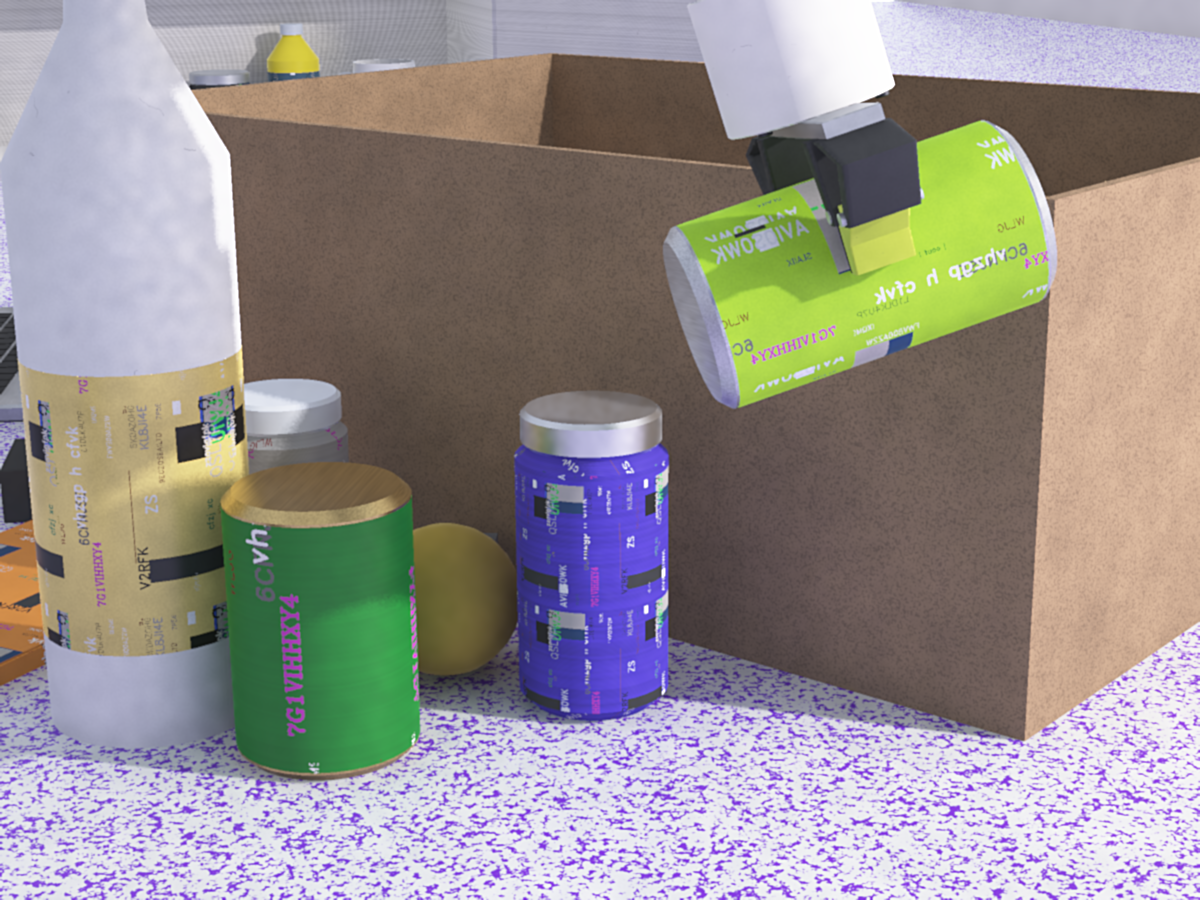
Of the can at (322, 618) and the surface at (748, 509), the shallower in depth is the can at (322, 618).
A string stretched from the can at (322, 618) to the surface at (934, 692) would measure 25.8 centimeters.
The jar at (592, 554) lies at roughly 78.5 centimeters from the camera.
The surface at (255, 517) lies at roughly 73.2 centimeters from the camera.
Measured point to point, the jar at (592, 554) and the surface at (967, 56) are 332.1 centimeters apart.
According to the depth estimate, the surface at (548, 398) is 81.5 centimeters from the camera.
